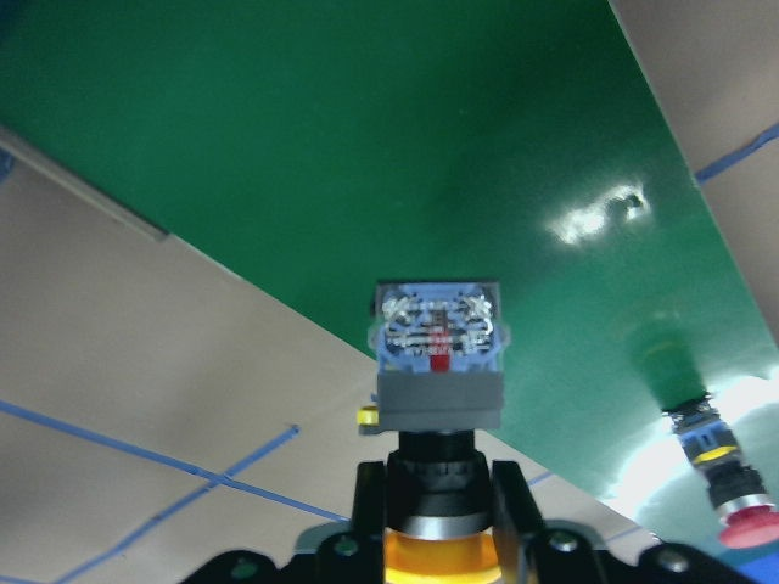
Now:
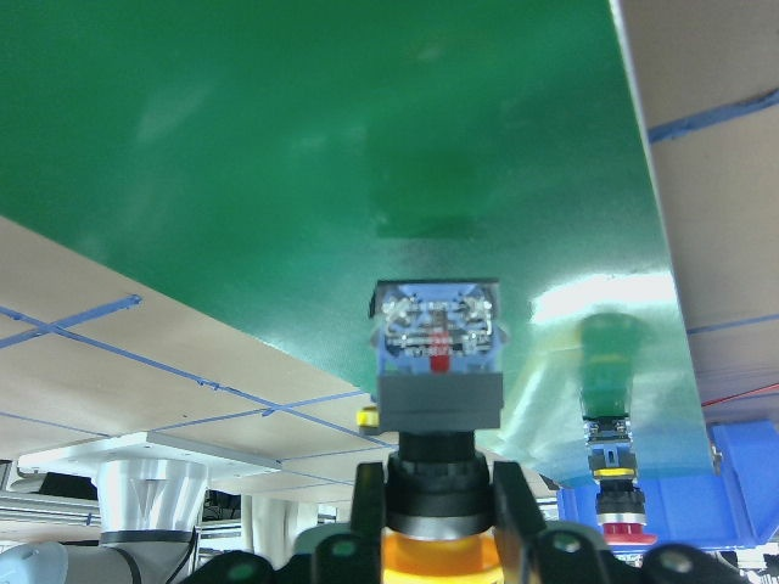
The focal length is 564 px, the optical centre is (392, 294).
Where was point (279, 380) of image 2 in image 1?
hidden
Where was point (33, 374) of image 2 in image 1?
[189, 540]
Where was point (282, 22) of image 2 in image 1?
[477, 138]
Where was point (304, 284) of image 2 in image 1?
hidden
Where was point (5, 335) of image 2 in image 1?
[176, 495]
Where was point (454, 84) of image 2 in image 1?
[569, 153]
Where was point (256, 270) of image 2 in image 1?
hidden
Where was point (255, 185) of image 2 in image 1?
[449, 250]
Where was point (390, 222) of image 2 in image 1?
[533, 262]
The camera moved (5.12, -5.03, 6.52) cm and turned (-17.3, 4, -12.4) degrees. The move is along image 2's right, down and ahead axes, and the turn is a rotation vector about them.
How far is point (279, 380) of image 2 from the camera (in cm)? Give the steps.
Same point in image 1: hidden, so can't triangulate
Depth: about 50.2 cm
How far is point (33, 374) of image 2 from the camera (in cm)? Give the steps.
Same point in image 1: (189, 540)
Lens distortion: small
With the camera's turn undone = (189, 540) rotated by (17.3, -4, 12.4) degrees = (130, 311)
Shift in x = 130 - 33 = 97 px
Pixels from centre = 130 - 392 = -262 px
Depth = (focal length * move right - pixels from centre * move ahead) / shift = (564 * 5.12 - (-262) * 6.52) / 97 = (2887.68 - (-1708.24)) / 97 = 4595.92 / 97 = 47.4 cm
